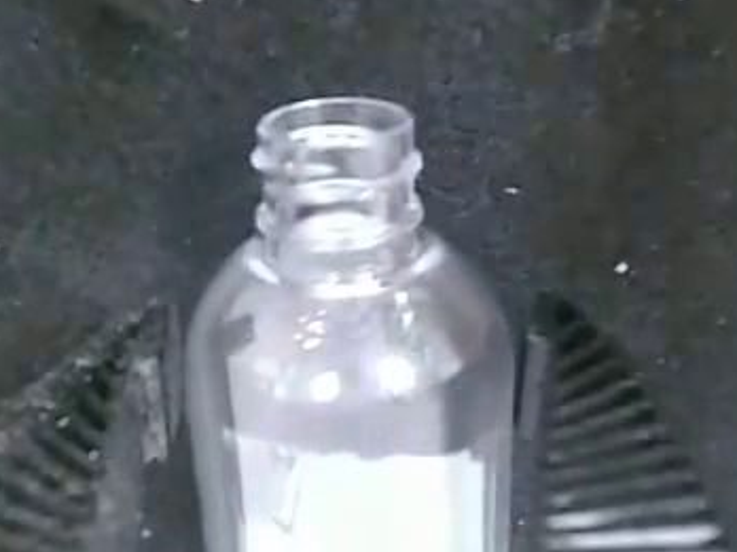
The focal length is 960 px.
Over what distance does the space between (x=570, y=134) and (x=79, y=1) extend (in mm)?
72

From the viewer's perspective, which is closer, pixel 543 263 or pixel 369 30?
pixel 369 30

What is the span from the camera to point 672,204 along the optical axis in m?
0.150

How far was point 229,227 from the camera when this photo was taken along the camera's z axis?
0.448 feet

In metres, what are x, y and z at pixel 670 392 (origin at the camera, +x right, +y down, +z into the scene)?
(0.049, 0.019, 0.165)

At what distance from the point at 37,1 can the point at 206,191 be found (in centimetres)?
3.4

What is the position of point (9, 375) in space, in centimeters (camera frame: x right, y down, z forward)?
(-5.3, 1.5, 13.9)

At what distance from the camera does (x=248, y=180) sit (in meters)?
0.134

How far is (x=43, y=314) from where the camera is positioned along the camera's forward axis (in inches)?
5.35

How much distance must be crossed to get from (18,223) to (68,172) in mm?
10

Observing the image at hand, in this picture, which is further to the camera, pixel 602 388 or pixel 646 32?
pixel 646 32

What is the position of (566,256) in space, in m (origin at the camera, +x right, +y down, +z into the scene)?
(0.030, -0.003, 0.150)

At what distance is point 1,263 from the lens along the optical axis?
0.431 feet

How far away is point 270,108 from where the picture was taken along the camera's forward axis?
0.428 ft

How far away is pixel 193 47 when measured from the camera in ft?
0.410

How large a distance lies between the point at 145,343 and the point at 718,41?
0.298 ft

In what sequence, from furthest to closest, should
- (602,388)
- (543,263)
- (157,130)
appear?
(543,263), (157,130), (602,388)

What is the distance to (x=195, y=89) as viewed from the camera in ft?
0.418

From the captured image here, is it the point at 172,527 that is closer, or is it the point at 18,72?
the point at 18,72

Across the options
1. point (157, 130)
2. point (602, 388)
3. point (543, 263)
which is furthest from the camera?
point (543, 263)

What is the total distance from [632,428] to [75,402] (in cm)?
5.9

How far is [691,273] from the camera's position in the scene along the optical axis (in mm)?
156

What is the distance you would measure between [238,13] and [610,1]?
0.170 ft
